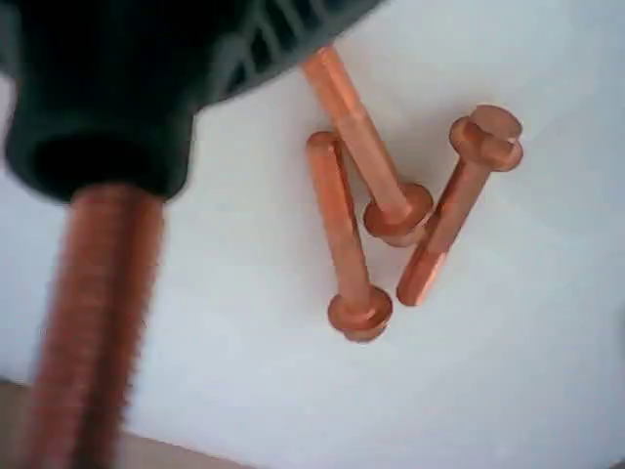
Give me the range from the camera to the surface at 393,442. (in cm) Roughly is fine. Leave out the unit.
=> 20
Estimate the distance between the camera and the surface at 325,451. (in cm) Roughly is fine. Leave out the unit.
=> 20
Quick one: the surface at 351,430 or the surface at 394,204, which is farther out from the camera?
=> surface at 351,430
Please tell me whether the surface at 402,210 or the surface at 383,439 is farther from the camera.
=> surface at 383,439
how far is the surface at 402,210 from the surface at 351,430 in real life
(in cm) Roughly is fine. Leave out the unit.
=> 14
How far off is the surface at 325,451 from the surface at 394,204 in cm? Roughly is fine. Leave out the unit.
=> 16
